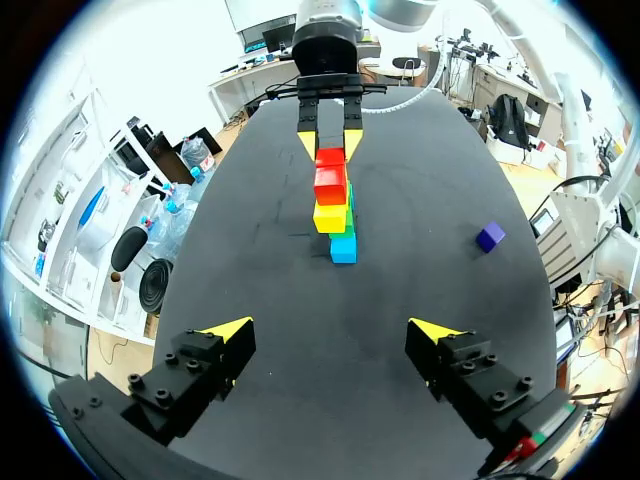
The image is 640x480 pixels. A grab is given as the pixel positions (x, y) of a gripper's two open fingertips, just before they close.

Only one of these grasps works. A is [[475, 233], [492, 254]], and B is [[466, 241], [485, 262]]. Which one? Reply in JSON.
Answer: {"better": "A", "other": "misses"}

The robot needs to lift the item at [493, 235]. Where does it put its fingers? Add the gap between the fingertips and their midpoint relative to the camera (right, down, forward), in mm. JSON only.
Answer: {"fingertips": [[477, 223], [501, 256]], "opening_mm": 64, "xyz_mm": [242, -8, 252]}

